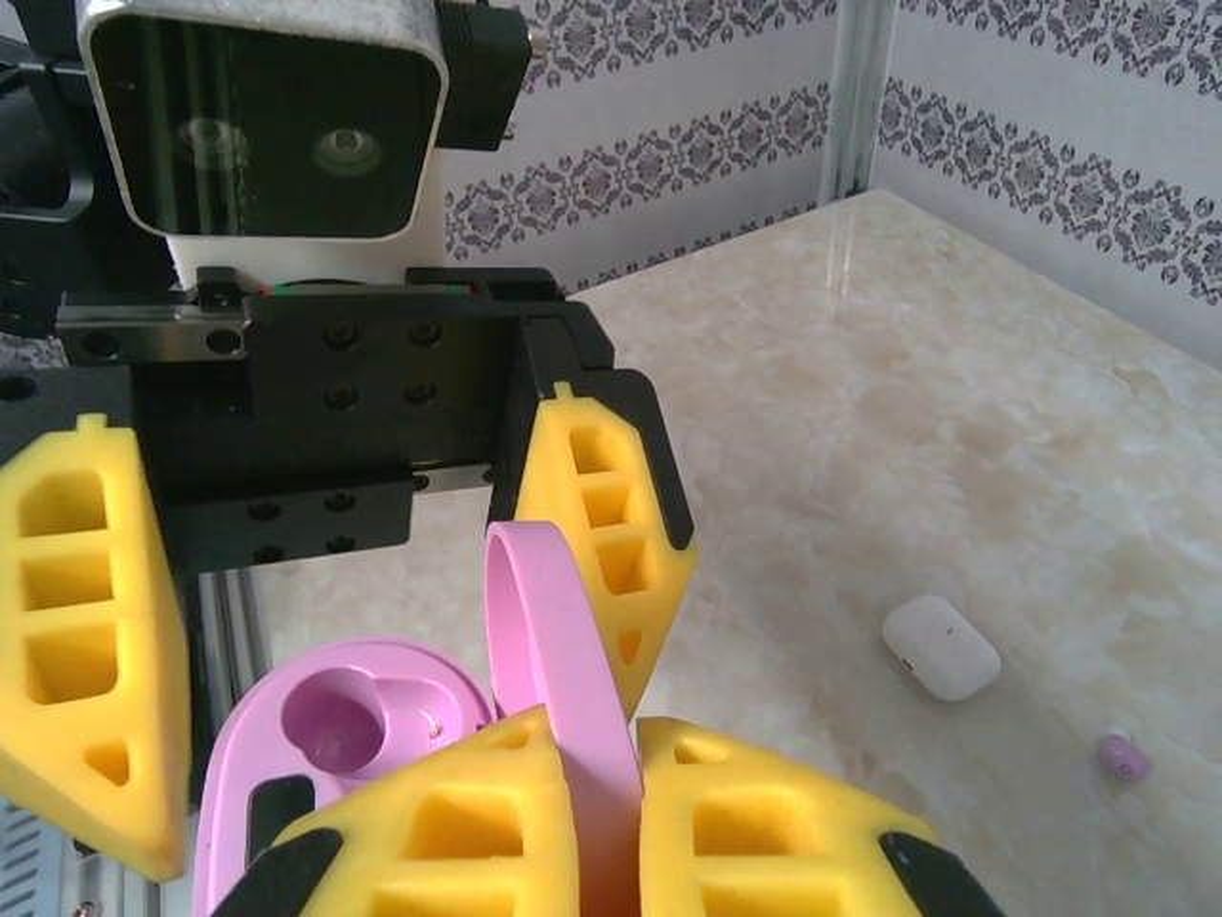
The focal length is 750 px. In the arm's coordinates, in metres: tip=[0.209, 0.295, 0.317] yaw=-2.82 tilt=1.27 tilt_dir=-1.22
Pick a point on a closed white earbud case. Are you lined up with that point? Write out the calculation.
Closed white earbud case: pixel (940, 646)
Going straight down, the gripper lands at: (616, 750)
Offset right in the picture ≈ 0.153 m
Offset up in the picture ≈ 0.187 m
Picture right, in the arm's axes = (cos(yaw), sin(yaw)) = (cos(-2.82), sin(-2.82)) = (-0.949, -0.316)
Picture up, in the arm's axes = (-sin(yaw), cos(yaw)) = (0.316, -0.949)
Move = offset right · picture right + offset up · picture up = 0.153 · (-0.949, -0.316) + 0.187 · (0.316, -0.949) = (-0.086, -0.226) m
New position = tip + move = (0.209, 0.295) + (-0.086, -0.226) = (0.123, 0.069) m
Distance to move = √((-0.086)² + (-0.226)²) = 0.242 m
Lined up (within 0.02 m)? 0.242 ≥ 0.02, so no
